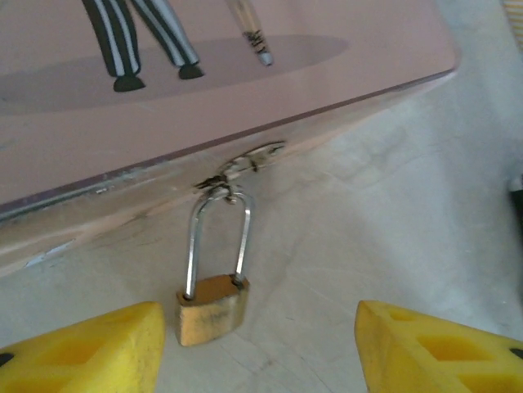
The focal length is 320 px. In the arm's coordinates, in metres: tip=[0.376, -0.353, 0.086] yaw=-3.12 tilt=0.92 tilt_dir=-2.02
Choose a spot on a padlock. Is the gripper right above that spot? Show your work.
Padlock: at (213, 307)
Where the gripper would land: (208, 317)
Offset right in the image ~ 0.002 m
Offset up in the image ~ 0.003 m
Image right, in the arm's axes = (cos(yaw), sin(yaw)) = (cos(-3.12), sin(-3.12)) = (-1.000, -0.022)
Image up, in the arm's axes = (-sin(yaw), cos(yaw)) = (0.022, -1.000)
Move = offset right * image right + offset up * image up = 0.002 * (-1.000, -0.022) + 0.003 * (0.022, -1.000) = (-0.002, -0.003) m
New position = tip + move = (0.376, -0.353) + (-0.002, -0.003) = (0.374, -0.356) m
Distance to move = sqrt((-0.002)**2 + (-0.003)**2) = 0.004 m
Lined up (within 0.02 m)? 0.004 < 0.02, so yes
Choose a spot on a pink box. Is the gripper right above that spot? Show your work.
Pink box: at (245, 98)
Where the gripper would land: (208, 317)
Offset right in the image ~ -0.018 m (as if seen from straight overhead; perspective puts the point's pixel right of the landing spot)
Offset up in the image ~ 0.051 m
Image right, in the arm's axes = (cos(yaw), sin(yaw)) = (cos(-3.12), sin(-3.12)) = (-1.000, -0.022)
Image up, in the arm's axes = (-sin(yaw), cos(yaw)) = (0.022, -1.000)
Move = offset right * image right + offset up * image up = -0.018 * (-1.000, -0.022) + 0.051 * (0.022, -1.000) = (0.019, -0.051) m
New position = tip + move = (0.376, -0.353) + (0.019, -0.051) = (0.395, -0.404) m
Distance to move = sqrt(0.019**2 + (-0.051)**2) = 0.054 m
Lined up (within 0.02 m)? 0.054 >= 0.02, so no
